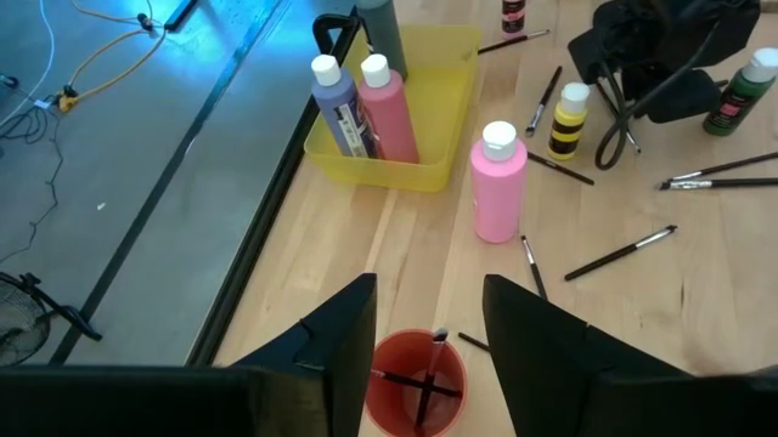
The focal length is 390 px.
<question>In end-effector terms, how much left/right and up/down until the tool tip points at the red cup @ column 404, row 350 in inches?</question>
<answer>0 inches left, 6 inches down</answer>
<question>Which way is the purple bottle @ column 333, row 89 from the gripper, left or right?</question>
<answer>Left</answer>
<question>Would moving the gripper 27 inches in its pointing direction leave it still before the purple bottle @ column 333, row 89?</question>
<answer>No</answer>
<question>How much more forward travel do the fingers need to be level with the red cup @ column 404, row 350 in inches?</question>
<answer>Approx. 7 inches</answer>
<question>How much higher or lower than the tool line is the purple bottle @ column 333, row 89, as seen by the wrist camera in inches?</question>
<answer>2 inches up</answer>
